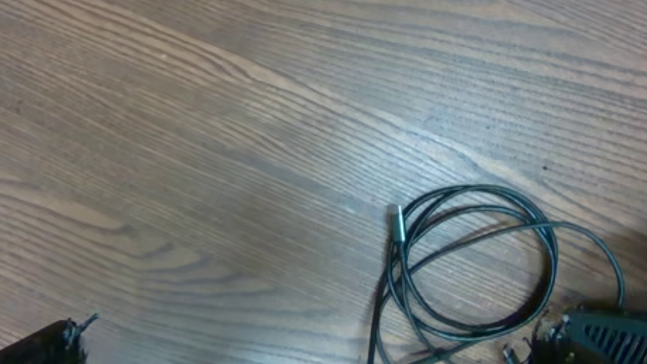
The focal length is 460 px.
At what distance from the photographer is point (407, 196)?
0.373 metres

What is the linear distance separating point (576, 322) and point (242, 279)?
9.88 inches

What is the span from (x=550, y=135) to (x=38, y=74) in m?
0.422

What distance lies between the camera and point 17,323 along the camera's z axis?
0.374m

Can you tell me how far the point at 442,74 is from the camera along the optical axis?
0.375 meters

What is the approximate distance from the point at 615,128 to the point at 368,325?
10.04 inches

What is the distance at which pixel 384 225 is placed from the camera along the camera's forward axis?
1.223 feet

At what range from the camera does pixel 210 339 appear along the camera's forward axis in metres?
0.373

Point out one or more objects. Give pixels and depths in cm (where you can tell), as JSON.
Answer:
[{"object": "cables", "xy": [377, 343]}, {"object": "coil", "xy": [555, 252], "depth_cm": 36.8}]

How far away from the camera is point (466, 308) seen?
0.372 metres

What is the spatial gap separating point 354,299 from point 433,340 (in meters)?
0.072

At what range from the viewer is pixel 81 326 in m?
0.373

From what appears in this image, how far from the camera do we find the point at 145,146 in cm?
37.4

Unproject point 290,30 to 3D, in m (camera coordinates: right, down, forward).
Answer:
(-0.027, -0.123, 0.375)

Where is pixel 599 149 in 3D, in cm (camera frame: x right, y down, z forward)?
(22.3, -2.6, 37.4)
